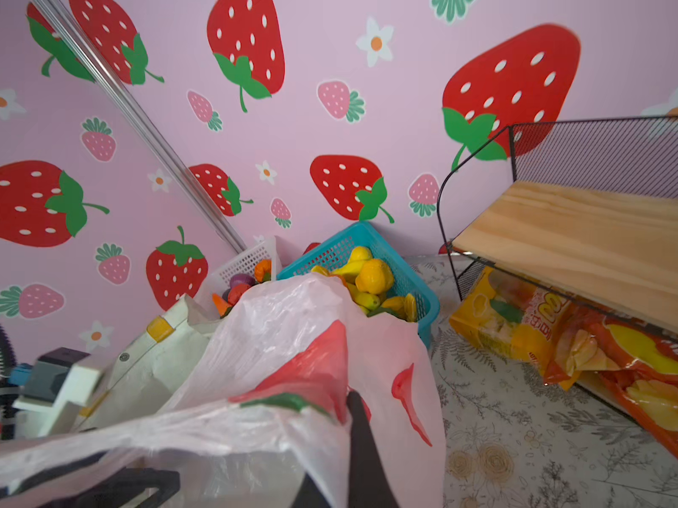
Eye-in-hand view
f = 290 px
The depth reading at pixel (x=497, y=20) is 15 inches.
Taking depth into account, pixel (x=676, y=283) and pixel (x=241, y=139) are 29 inches apart.
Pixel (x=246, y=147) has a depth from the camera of 28 inches.
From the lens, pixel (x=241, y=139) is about 27 inches away.
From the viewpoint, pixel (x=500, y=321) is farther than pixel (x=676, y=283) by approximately 6 inches.
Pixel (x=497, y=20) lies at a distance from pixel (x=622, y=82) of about 7 inches.
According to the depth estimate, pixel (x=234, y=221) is 36 inches from the camera.
